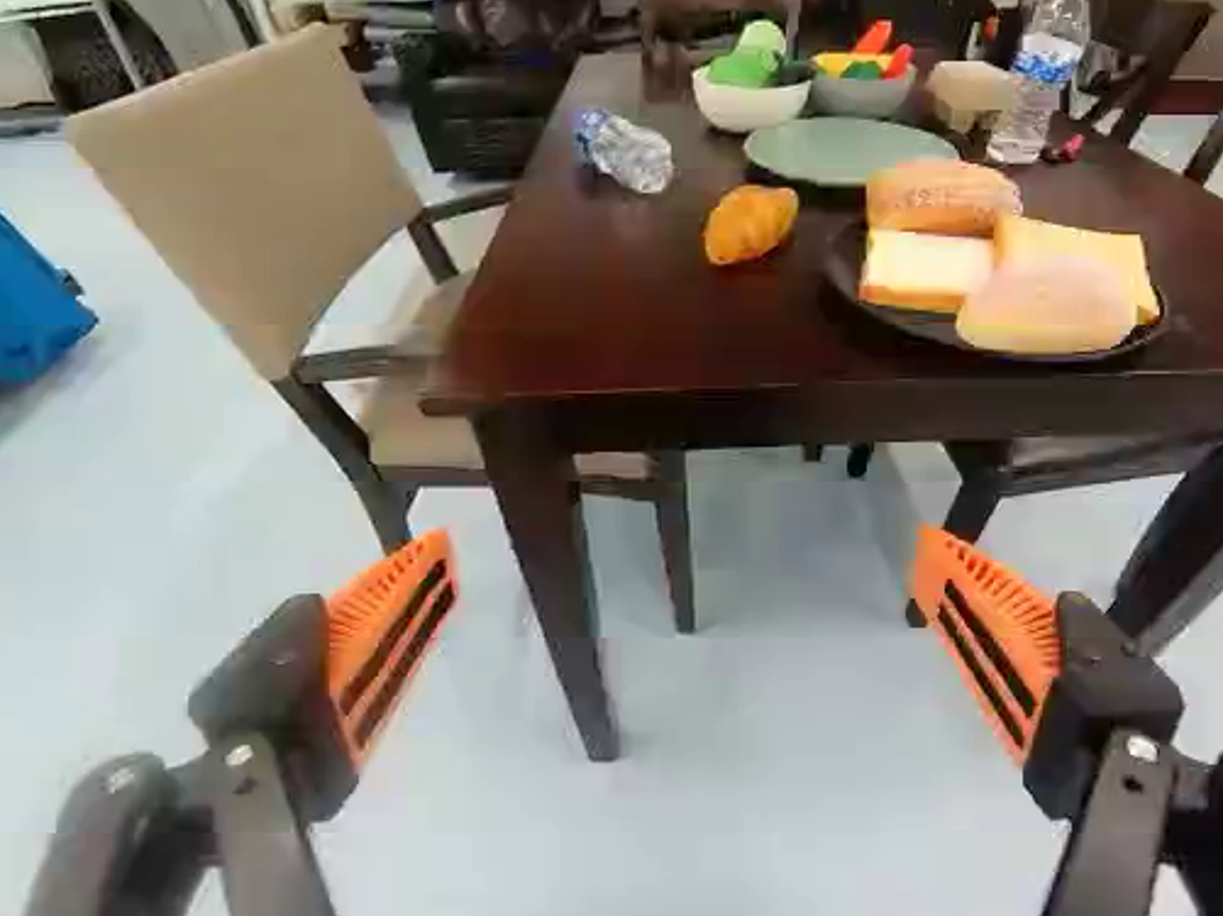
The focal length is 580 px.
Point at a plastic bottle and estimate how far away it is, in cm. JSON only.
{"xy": [626, 150], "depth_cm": 60.8}
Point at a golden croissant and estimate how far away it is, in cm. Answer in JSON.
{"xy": [753, 223], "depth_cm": 49.9}
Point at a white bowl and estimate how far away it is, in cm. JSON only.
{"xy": [753, 103], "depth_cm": 75.6}
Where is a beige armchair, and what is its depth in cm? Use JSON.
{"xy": [259, 184], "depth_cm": 63.8}
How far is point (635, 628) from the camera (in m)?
1.01
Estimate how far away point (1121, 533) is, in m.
1.17
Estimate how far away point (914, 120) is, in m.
0.85
